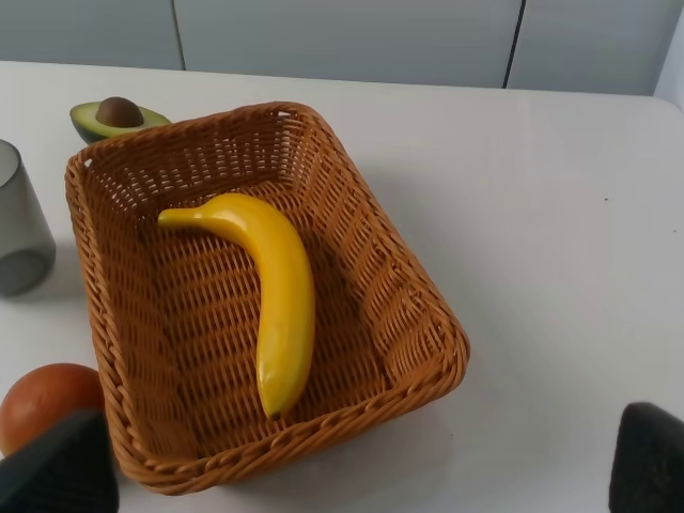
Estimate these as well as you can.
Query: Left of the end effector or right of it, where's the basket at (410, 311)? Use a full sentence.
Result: With the gripper as reference, the basket at (410, 311) sits to the right.
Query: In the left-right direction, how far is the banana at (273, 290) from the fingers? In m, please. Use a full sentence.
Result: With respect to the gripper tips, the lateral displacement of the banana at (273, 290) is 0.048 metres left.
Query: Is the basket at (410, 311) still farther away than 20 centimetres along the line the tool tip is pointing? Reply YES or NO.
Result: YES.
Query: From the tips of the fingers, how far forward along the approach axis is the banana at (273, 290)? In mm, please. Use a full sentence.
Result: Depth-wise, along the approach, the banana at (273, 290) lies in front of the fingers by 284 millimetres.
